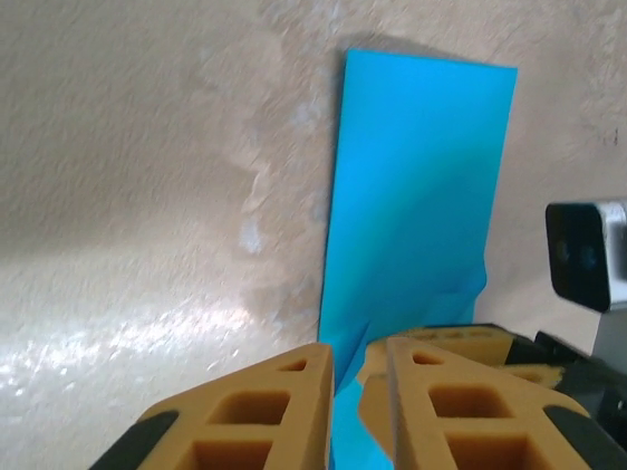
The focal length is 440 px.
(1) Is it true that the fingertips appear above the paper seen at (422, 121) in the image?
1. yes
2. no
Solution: 2
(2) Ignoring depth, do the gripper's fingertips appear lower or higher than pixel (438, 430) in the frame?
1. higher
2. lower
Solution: 1
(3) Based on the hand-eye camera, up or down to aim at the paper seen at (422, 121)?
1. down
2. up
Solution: 2
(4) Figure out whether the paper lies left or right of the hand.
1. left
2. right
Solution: 2
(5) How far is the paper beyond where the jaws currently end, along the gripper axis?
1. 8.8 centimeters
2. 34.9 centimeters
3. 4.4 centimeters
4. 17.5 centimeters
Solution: 1
